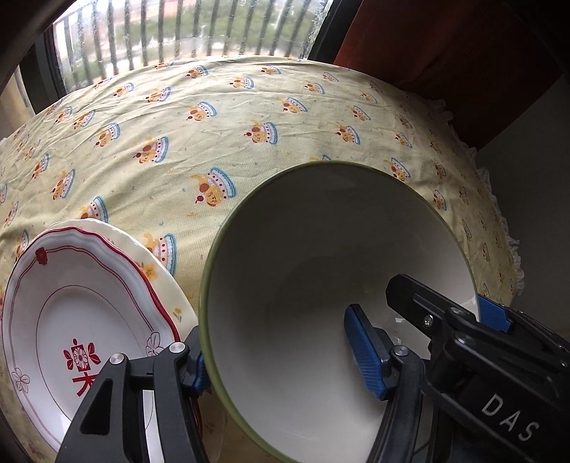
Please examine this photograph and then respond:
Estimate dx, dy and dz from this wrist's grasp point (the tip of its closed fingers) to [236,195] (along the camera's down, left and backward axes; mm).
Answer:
(-80, 42, -46)

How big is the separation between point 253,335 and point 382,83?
544 millimetres

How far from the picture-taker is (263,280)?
96 mm

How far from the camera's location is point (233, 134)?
0.654 feet

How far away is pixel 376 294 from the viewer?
12.1 cm

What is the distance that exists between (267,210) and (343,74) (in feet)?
1.403

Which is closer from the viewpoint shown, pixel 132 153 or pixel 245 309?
pixel 245 309

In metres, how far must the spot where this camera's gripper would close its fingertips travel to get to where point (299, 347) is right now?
0.035

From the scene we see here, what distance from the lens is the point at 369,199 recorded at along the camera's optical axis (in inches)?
4.08

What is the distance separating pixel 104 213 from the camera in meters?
0.137

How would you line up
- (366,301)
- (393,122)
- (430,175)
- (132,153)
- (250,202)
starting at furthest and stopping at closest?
1. (393,122)
2. (430,175)
3. (132,153)
4. (366,301)
5. (250,202)

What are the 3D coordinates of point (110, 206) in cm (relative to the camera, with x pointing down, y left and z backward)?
(-3.7, 15.1, -14.0)

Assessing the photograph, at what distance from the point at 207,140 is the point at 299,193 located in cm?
15.5

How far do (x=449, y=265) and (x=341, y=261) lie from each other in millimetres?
62

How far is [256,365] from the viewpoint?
0.079m

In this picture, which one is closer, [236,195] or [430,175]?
[236,195]

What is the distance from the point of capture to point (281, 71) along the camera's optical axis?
274 mm

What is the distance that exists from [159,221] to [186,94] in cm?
18.6

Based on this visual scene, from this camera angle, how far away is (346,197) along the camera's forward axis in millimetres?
102

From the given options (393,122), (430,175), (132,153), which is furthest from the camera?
(393,122)

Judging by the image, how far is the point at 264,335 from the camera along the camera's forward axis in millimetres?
92

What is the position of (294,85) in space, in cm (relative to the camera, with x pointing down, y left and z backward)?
(-24.8, -1.1, -26.5)

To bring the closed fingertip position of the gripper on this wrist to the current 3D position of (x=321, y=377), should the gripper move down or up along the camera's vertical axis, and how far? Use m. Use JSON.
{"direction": "down", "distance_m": 0.028}

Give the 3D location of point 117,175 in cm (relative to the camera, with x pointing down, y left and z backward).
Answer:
(-6.9, 15.9, -15.1)

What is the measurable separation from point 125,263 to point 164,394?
71 millimetres

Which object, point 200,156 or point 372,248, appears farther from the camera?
point 200,156

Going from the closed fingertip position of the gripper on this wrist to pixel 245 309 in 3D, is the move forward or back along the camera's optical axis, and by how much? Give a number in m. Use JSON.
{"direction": "back", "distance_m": 0.044}
